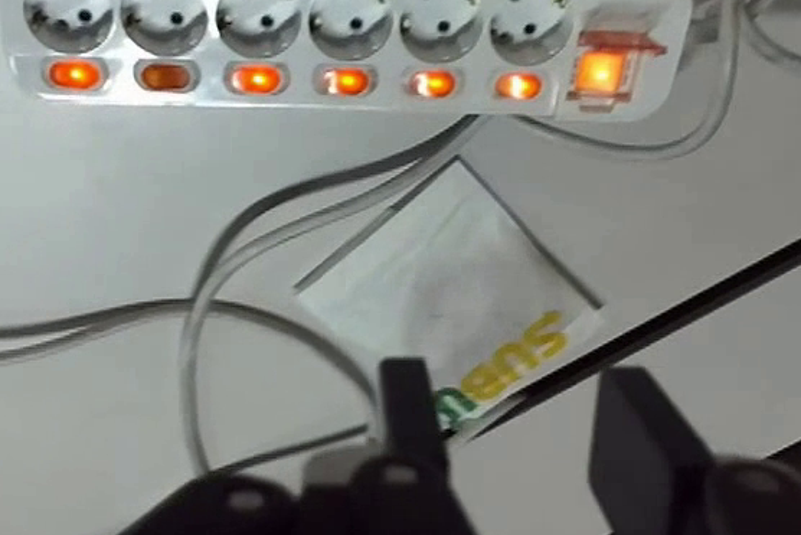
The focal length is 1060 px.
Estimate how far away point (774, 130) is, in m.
0.60
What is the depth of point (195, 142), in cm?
56.0
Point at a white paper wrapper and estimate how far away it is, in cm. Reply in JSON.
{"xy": [441, 290], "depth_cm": 62.7}
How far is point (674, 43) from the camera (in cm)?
50.1
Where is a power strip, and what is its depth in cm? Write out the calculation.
Position in the image: (153, 19)
Edges: (0, 13), (684, 38)
Size in the image = sqrt((684 - 0)^2 + (38 - 13)^2) = 684 px
Real size ≈ 31.5 cm
Depth = focal length * real size / size in the image = 1060 * 31.5 / 684 = 48.8 cm
